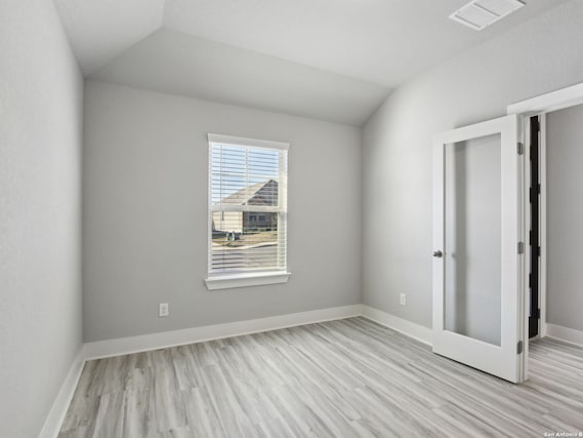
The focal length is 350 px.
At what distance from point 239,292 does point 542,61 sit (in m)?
3.37

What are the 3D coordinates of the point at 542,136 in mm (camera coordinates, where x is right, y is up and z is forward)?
(2716, 886, 3676)

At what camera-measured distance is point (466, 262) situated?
3056 millimetres

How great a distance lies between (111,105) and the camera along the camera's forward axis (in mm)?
3212

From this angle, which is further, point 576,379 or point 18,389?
point 576,379

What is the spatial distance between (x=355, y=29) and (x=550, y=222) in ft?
9.53

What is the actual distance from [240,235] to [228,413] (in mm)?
1942

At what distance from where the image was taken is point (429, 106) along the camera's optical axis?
3.52m

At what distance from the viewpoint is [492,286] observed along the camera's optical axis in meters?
2.85

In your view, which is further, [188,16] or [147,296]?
[147,296]

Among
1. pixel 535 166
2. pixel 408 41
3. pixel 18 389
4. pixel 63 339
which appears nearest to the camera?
pixel 18 389

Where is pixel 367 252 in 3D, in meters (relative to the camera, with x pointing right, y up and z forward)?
(0.98, -0.43, 4.44)

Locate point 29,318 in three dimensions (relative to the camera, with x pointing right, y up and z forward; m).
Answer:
(-1.19, -0.45, 1.63)

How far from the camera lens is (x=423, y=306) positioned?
140 inches

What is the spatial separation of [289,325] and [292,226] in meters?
1.15

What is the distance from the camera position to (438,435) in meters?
1.98

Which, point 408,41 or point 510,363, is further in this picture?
point 408,41

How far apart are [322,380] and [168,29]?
3.06m

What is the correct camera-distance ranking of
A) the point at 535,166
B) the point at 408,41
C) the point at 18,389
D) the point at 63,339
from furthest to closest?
the point at 535,166 > the point at 408,41 > the point at 63,339 > the point at 18,389

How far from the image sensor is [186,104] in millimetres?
3536

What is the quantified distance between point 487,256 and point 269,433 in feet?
7.15

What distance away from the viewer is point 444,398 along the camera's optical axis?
239cm

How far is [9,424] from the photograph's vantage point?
1.37 m
